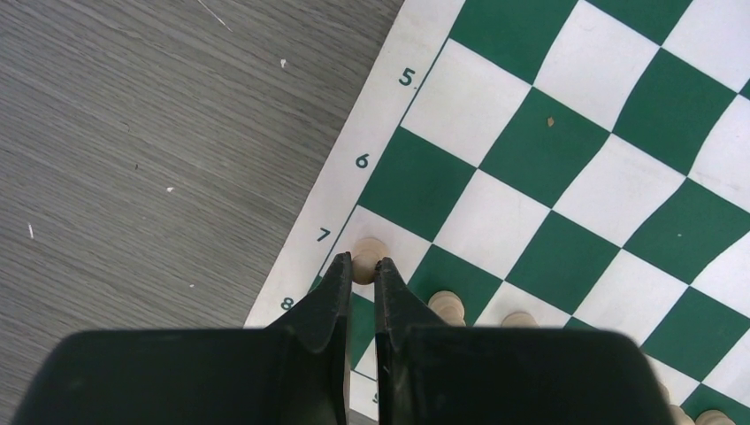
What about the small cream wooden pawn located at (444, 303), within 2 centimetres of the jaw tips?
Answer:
no
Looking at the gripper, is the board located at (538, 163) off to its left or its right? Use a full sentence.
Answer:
To center on the board, the arm must translate right.
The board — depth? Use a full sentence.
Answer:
The range from the camera to the board is 15.6 centimetres.
